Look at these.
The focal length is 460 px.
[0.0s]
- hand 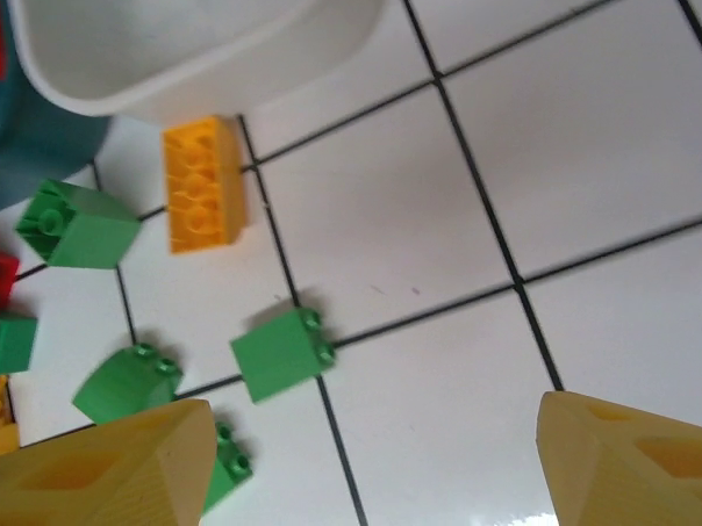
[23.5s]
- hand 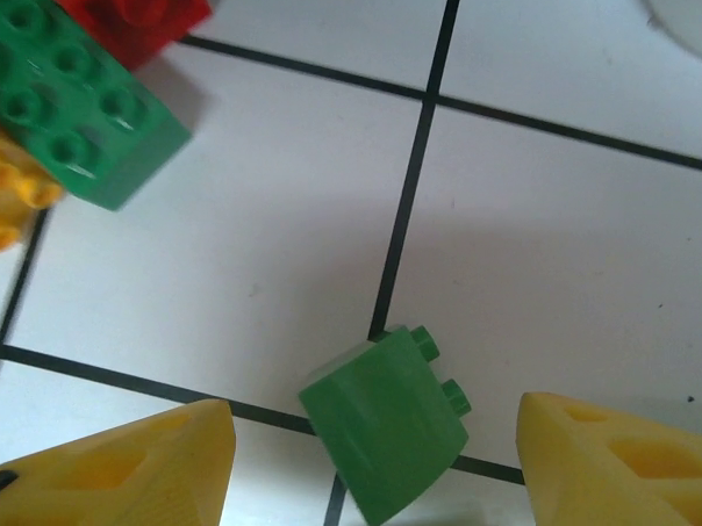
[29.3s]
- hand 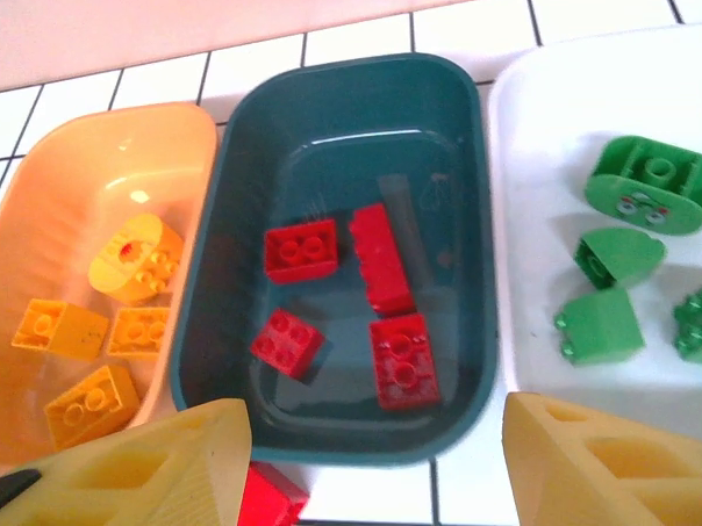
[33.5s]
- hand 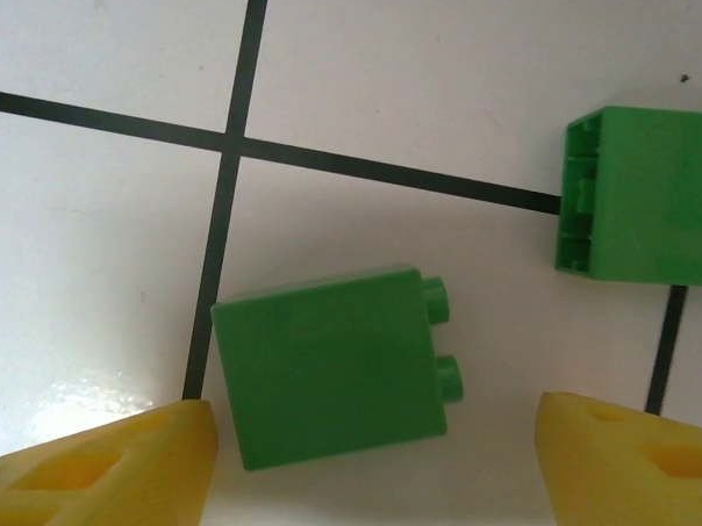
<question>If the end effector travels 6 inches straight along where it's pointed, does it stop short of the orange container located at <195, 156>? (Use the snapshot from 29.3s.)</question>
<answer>yes</answer>
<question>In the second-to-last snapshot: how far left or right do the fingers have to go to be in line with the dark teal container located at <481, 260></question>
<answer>right by 2.2 inches</answer>
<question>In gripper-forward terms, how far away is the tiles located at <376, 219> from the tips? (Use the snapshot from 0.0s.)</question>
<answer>5.2 inches</answer>
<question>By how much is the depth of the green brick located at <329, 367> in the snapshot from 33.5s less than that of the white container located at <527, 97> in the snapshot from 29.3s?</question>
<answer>8.2 inches</answer>
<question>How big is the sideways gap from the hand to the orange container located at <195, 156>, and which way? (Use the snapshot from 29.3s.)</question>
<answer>left by 5.4 inches</answer>
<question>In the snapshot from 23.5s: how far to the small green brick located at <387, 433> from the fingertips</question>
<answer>0.3 inches</answer>
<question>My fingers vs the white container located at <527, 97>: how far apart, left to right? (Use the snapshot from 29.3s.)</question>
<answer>right by 4.0 inches</answer>
